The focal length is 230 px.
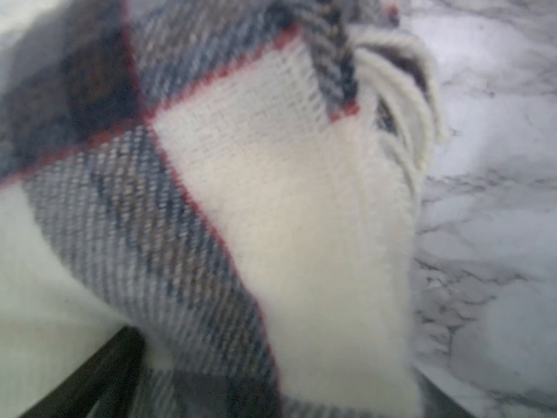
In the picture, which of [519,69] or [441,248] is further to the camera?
[519,69]

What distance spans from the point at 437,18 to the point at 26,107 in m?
0.216

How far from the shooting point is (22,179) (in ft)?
0.164

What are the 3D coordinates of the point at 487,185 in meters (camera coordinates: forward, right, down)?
(0.140, 0.111, -0.012)

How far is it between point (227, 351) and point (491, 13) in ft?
0.763

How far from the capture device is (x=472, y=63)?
6.14 inches

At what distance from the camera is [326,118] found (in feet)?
0.170

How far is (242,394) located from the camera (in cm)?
5.9

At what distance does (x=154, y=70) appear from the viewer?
0.155 ft

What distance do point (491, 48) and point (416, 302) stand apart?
15.2 cm

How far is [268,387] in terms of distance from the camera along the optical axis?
62 millimetres

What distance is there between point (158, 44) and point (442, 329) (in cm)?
15.6

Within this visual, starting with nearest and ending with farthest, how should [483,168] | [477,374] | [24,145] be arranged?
[24,145] → [477,374] → [483,168]

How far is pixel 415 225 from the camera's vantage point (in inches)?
5.33

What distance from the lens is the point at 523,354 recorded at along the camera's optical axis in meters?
0.123

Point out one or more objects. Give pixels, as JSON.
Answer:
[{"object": "scarf", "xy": [265, 180]}]

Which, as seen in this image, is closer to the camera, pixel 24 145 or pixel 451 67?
pixel 24 145

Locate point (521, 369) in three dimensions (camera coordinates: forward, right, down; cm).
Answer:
(12.1, 10.8, 6.8)
